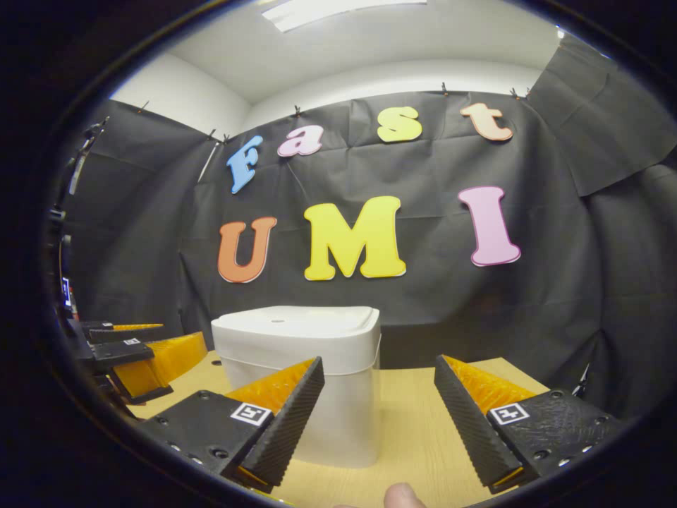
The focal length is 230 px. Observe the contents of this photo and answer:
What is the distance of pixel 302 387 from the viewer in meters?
0.100

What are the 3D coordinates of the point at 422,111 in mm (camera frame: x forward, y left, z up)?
(759, -331, 729)

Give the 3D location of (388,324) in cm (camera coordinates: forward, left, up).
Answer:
(65.7, -15.0, -25.2)

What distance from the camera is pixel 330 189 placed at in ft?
2.715

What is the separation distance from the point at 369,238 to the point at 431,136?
541mm

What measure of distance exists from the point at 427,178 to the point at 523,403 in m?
0.792

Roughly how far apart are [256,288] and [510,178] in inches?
41.60

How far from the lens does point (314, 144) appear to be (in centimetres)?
92.4

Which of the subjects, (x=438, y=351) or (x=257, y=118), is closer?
(x=438, y=351)

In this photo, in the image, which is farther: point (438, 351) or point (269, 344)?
point (438, 351)

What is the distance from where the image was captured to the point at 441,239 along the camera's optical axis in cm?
64.6

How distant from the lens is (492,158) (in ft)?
1.952

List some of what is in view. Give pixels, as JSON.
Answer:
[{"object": "desk", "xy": [414, 437]}]

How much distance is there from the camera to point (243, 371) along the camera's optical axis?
211 mm

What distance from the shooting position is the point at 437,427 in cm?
28.3

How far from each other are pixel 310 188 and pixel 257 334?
0.765 meters

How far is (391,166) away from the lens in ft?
2.502

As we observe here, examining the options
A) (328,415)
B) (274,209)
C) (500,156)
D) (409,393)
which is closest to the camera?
(328,415)
